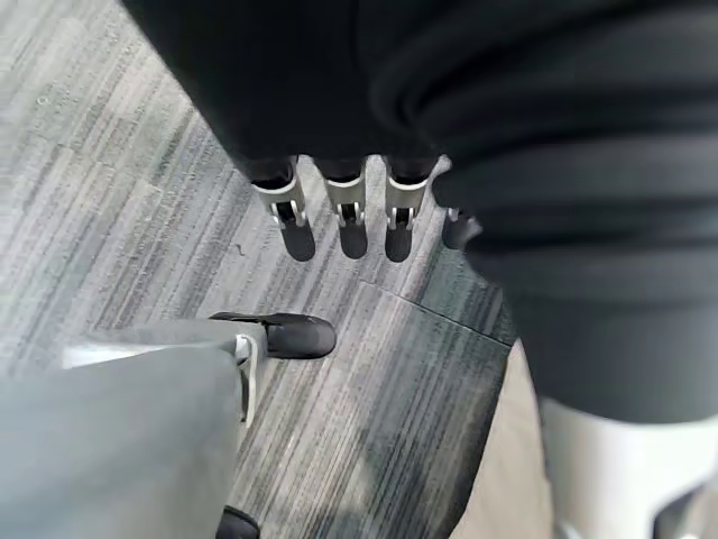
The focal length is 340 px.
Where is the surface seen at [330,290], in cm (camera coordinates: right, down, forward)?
(-6.3, 1.7, 55.1)

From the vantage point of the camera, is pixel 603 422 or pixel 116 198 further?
pixel 116 198

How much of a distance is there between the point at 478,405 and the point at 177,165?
624mm

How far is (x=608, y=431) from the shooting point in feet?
0.21

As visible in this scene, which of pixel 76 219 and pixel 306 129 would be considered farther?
pixel 76 219

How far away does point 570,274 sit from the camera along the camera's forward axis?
0.05m

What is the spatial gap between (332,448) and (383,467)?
87mm

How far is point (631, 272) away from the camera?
0.05 metres

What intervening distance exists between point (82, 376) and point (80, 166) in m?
0.58

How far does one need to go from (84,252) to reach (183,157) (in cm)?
21.4

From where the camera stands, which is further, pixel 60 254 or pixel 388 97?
pixel 60 254

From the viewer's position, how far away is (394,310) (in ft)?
1.83

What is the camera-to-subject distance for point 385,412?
0.55 metres

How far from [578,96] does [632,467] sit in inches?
2.60

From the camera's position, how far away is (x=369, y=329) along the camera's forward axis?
0.55 metres

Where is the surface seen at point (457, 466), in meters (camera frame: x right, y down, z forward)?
(0.141, 0.298, 0.546)

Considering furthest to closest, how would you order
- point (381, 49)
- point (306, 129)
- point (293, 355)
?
point (293, 355) → point (306, 129) → point (381, 49)

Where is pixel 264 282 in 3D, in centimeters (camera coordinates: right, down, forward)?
(-16.8, 0.4, 54.3)

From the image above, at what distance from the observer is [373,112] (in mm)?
70

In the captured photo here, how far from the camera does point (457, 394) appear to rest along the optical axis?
21.91 inches

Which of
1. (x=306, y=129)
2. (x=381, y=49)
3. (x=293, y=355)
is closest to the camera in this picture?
(x=381, y=49)

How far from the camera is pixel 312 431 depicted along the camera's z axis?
0.54 meters

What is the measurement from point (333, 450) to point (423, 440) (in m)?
0.14
